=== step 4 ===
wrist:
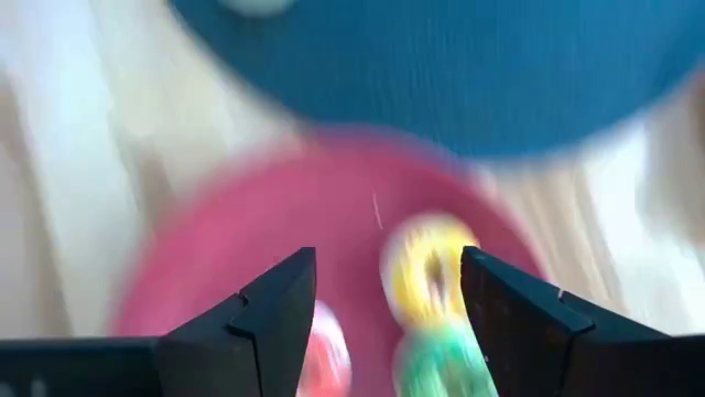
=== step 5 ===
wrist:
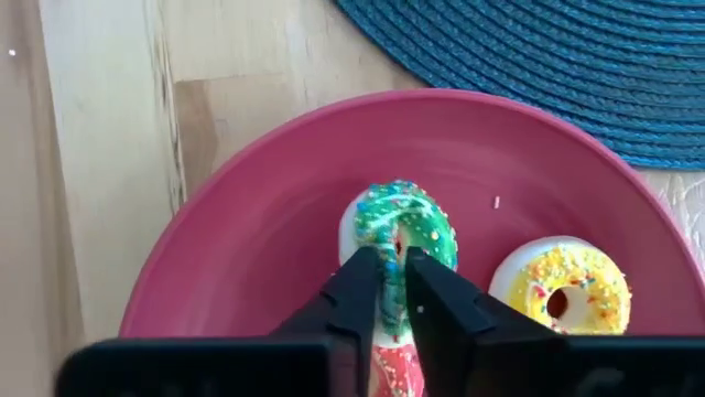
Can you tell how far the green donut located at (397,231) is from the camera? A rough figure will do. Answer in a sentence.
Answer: In this image, the depth of the green donut located at (397,231) is roughly 4 inches.
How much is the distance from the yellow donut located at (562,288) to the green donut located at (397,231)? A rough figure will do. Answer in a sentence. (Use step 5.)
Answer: The actual distance between the yellow donut located at (562,288) and the green donut located at (397,231) is close to 2 inches.
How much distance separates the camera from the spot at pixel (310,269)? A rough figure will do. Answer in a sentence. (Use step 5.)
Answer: The estimated depth of the spot at pixel (310,269) from the camera is 5 inches.
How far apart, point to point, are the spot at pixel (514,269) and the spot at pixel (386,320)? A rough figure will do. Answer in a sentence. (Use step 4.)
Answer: The distance separating the spot at pixel (514,269) and the spot at pixel (386,320) is roughly 4 inches.
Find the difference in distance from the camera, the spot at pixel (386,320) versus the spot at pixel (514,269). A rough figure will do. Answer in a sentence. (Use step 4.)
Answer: How much farther the spot at pixel (386,320) is than the spot at pixel (514,269) from the camera: 3 inches.
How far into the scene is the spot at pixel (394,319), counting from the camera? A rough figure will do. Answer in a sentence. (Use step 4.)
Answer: The spot at pixel (394,319) sits 7 inches from the camera.
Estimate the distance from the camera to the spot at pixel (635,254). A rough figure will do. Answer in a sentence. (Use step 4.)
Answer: From the lens, the spot at pixel (635,254) is about 8 inches away.
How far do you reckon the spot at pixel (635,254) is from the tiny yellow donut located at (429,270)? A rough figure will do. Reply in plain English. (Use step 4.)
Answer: Straight-line distance, the spot at pixel (635,254) to the tiny yellow donut located at (429,270): 5 inches.
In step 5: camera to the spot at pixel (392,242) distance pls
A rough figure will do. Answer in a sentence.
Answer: The distance between the lens and the spot at pixel (392,242) is 4 inches.
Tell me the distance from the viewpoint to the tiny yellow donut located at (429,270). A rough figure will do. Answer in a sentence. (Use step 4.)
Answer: The estimated depth of the tiny yellow donut located at (429,270) from the camera is 6 inches.
